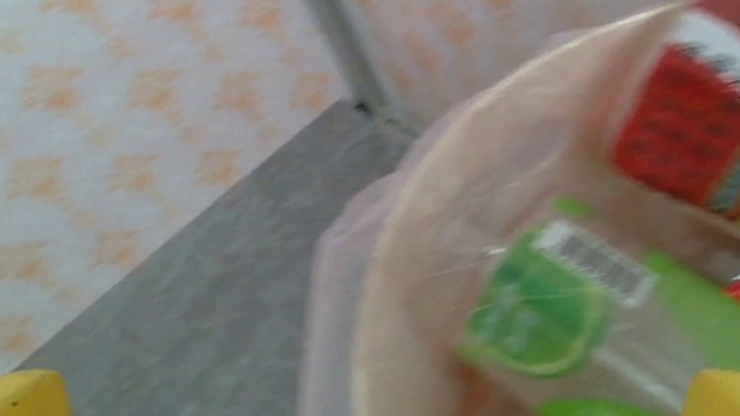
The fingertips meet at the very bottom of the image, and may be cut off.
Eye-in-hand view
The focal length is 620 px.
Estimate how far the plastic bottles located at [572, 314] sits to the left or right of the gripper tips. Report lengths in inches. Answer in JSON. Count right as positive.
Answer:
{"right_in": 2.3}
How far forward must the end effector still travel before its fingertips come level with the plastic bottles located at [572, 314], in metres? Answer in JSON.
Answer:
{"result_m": 0.079}
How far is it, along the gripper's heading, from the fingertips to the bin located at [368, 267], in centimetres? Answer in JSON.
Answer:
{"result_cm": 10.0}
